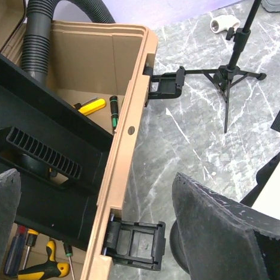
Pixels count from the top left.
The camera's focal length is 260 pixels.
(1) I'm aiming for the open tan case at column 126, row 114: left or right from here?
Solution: That's right.
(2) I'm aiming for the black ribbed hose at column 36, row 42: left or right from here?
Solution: That's left.
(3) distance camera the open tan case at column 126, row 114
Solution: Close to 344 mm.
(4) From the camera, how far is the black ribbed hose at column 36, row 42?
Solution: The depth is 440 mm.
